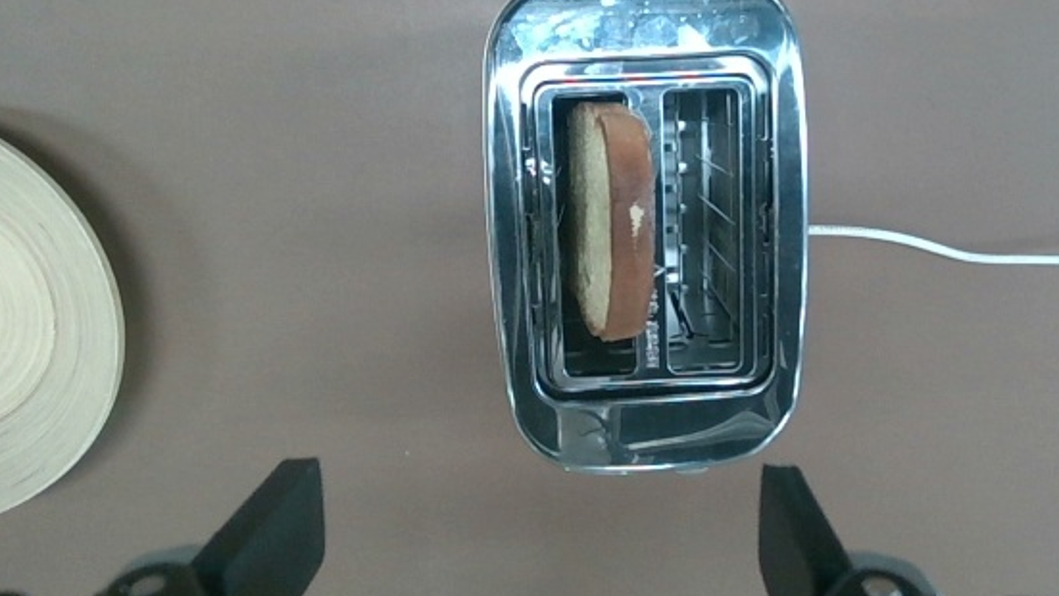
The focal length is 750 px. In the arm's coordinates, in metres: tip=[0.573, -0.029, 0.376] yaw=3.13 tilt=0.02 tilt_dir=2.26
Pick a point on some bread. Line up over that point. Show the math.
Bread: at (608, 135)
Spot straight below the gripper: (568, 276)
Gap right in the image ~ 0.018 m
Gap up in the image ~ 0.071 m
Image right, in the arm's axes = (cos(yaw), sin(yaw)) = (cos(3.13), sin(3.13)) = (-1.000, 0.012)
Image up, in the arm's axes = (-sin(yaw), cos(yaw)) = (-0.012, -1.000)
Move = gap right * image right + gap up * image up = 0.018 * (-1.000, 0.012) + 0.071 * (-0.012, -1.000) = (-0.019, -0.071) m
Goal = tip + move = (0.573, -0.029) + (-0.019, -0.071) = (0.554, -0.100) m
Length of the move = sqrt((-0.019)**2 + (-0.071)**2) = 0.073 m
Lined up already (within 0.02 m)? 0.073 >= 0.02, so no
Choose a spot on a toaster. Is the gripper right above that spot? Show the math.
Toaster: at (690, 45)
Spot straight below the gripper: (568, 276)
Gap right in the image ~ 0.058 m
Gap up in the image ~ 0.112 m
Image right, in the arm's axes = (cos(yaw), sin(yaw)) = (cos(3.13), sin(3.13)) = (-1.000, 0.012)
Image up, in the arm's axes = (-sin(yaw), cos(yaw)) = (-0.012, -1.000)
Move = gap right * image right + gap up * image up = 0.058 * (-1.000, 0.012) + 0.112 * (-0.012, -1.000) = (-0.059, -0.111) m
Goal = tip + move = (0.573, -0.029) + (-0.059, -0.111) = (0.514, -0.140) m
Length of the move = sqrt((-0.059)**2 + (-0.111)**2) = 0.126 m
Lined up (within 0.02 m)? 0.126 >= 0.02, so no
